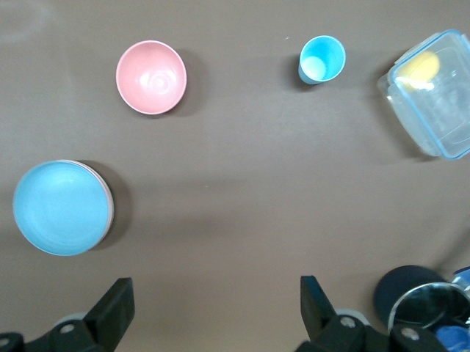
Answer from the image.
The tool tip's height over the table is 17 inches.
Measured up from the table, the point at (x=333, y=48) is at 1 inch.
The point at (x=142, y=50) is 1 inch above the table.
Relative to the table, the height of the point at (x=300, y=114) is 0 inches.
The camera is 23 inches above the table.
